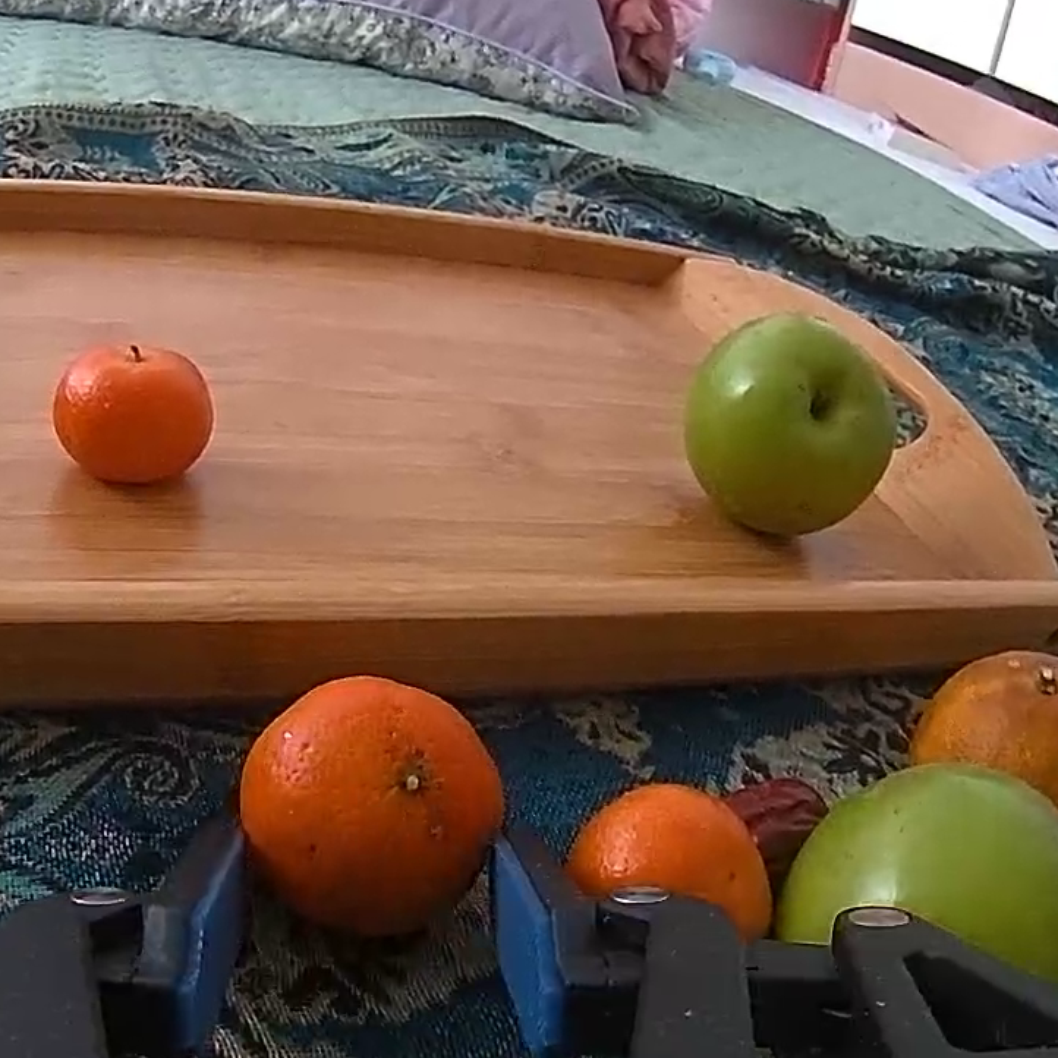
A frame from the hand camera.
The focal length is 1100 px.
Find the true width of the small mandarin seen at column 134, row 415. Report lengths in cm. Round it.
4 centimetres.

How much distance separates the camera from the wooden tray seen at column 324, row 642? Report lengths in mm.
193 millimetres.

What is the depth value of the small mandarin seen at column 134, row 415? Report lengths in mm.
230 millimetres.

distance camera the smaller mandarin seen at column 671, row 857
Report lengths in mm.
148 millimetres.

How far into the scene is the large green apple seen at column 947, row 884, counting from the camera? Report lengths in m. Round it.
0.13 metres.

